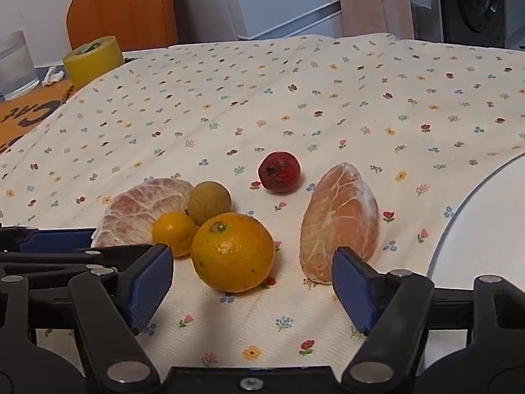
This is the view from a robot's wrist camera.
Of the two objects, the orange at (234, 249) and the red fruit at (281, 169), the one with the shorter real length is the red fruit.
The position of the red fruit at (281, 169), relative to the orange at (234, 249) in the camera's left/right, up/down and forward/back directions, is 2.5 centimetres to the right, 3.4 centimetres up and 5.8 centimetres forward.
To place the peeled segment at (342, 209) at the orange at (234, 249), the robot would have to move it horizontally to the left in the image.
